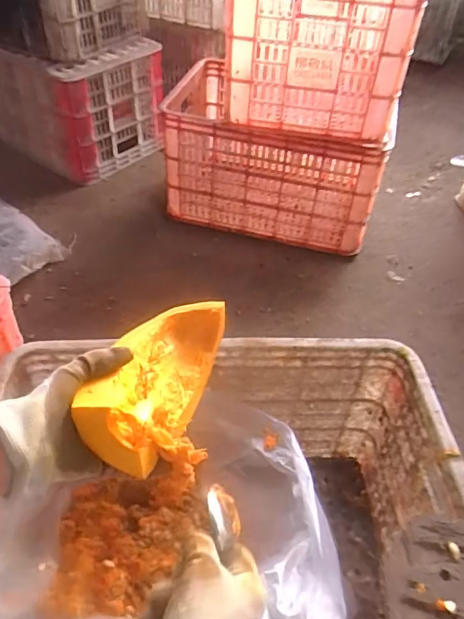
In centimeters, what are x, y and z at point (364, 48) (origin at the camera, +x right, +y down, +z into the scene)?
(23.9, -47.1, 91.8)

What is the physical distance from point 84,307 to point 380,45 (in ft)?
2.531

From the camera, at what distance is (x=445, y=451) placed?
0.561 meters

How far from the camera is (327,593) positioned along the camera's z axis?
1.488 feet

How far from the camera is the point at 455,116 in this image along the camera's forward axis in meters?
2.055

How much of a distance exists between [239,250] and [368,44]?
20.59 inches

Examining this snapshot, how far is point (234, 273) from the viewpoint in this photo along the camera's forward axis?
119.7 centimetres

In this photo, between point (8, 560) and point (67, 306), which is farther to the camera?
point (67, 306)

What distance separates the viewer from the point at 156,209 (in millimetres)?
1329

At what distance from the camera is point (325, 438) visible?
804 mm

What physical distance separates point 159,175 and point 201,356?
981mm

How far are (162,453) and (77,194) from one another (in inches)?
41.57

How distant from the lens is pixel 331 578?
1.526 feet

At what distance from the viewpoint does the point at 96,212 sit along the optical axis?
133.1 centimetres

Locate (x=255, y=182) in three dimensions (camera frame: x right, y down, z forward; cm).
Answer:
(5.4, -29.9, 119.7)

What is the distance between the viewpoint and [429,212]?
144.3 centimetres

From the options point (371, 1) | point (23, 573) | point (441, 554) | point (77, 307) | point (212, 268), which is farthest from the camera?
point (212, 268)

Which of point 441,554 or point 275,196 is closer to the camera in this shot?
point 441,554

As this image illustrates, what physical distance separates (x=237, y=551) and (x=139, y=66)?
1.308 m

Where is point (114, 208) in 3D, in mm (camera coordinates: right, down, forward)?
(-312, -269, 1347)

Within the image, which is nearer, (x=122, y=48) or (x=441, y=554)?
(x=441, y=554)

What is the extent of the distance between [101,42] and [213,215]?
1.698ft

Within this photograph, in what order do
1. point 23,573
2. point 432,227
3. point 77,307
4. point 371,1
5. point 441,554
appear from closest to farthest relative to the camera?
point 441,554
point 23,573
point 371,1
point 77,307
point 432,227
